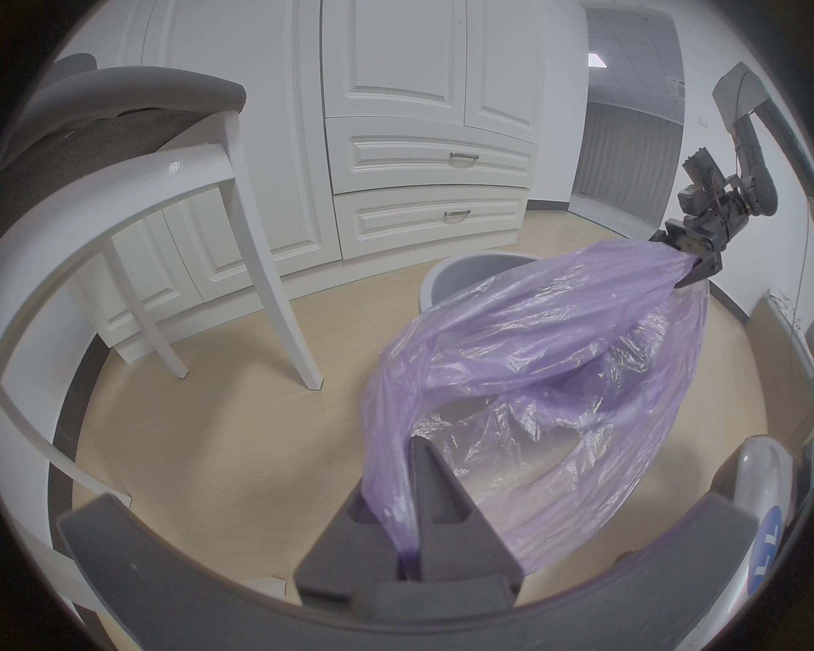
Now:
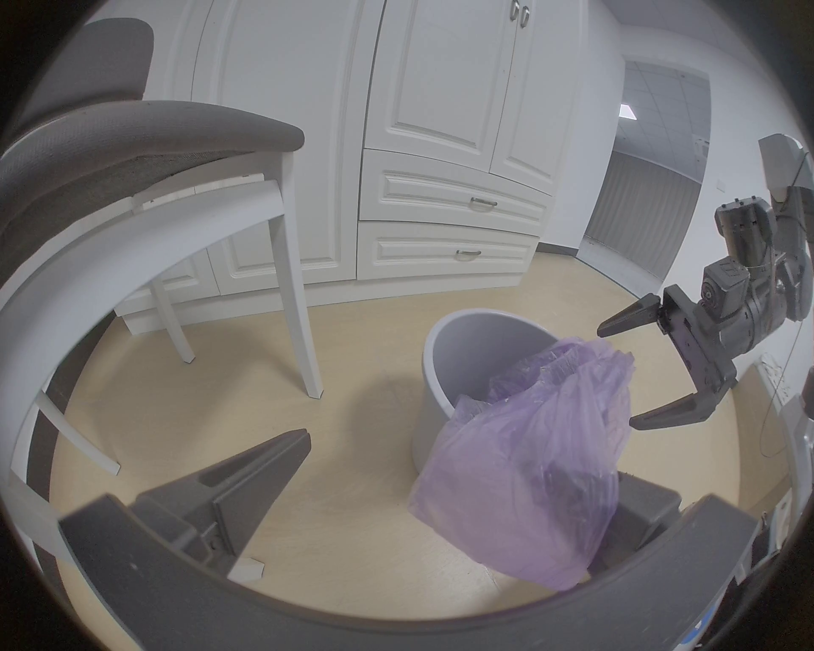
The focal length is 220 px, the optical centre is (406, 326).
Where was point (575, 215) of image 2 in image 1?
[560, 168]
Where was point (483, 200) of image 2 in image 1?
[462, 154]
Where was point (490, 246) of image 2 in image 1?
[479, 203]
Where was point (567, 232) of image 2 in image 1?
[555, 187]
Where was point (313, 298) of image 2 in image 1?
[300, 287]
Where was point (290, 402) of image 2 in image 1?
[289, 399]
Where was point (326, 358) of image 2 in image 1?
[322, 345]
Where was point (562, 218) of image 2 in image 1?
[548, 173]
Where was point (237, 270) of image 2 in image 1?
[216, 271]
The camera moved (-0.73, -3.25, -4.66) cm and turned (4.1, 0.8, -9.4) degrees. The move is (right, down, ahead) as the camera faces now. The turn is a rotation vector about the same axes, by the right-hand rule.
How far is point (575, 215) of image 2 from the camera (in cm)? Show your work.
Same point in image 1: (560, 168)
Lens distortion: too large to triangulate
Depth ≈ 161.5 cm
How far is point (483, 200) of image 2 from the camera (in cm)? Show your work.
Same point in image 1: (462, 154)
Lens distortion: too large to triangulate
Depth ≈ 62.7 cm
